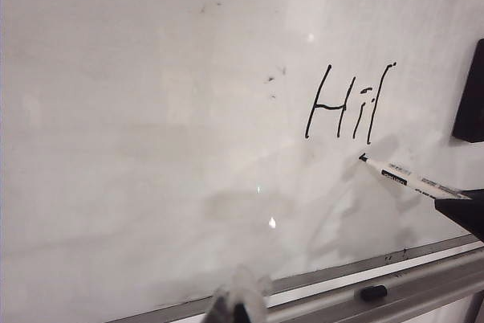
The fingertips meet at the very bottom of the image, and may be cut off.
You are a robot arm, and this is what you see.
- in gripper frame, up/down to the whiteboard tray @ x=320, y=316? [centimeters] Just the number. Positive means up.
= -29.1
- Robot, is the small black cap under 30 cm from your finger tips?
= no
- Forward distance along the tool axis, fingertips to the marker? [centimeters] Just the number.
= 26.2
- Give the lateral move that would center the gripper on the whiteboard tray. [centimeters] Just the number. Positive means right.
= +7.6
